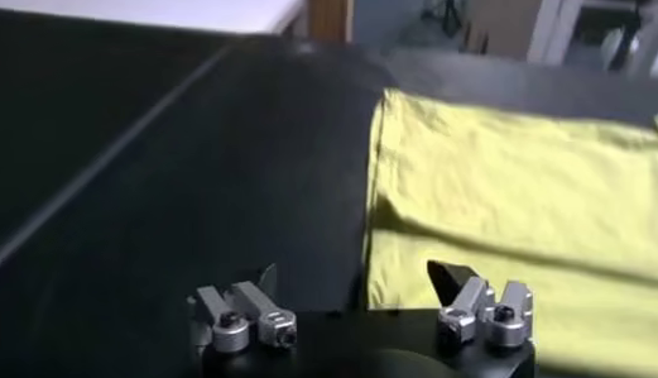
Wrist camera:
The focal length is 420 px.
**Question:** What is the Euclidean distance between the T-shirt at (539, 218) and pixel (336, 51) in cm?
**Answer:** 40.1 cm.

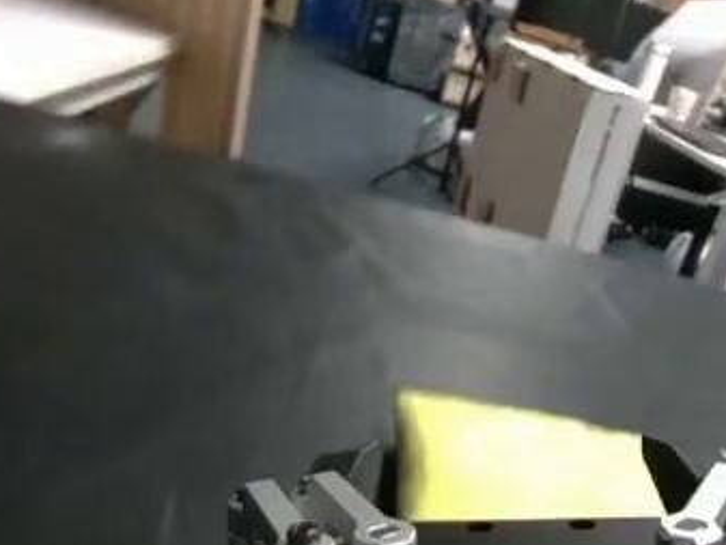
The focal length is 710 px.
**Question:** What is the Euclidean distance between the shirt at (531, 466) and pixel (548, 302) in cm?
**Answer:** 24.3 cm.

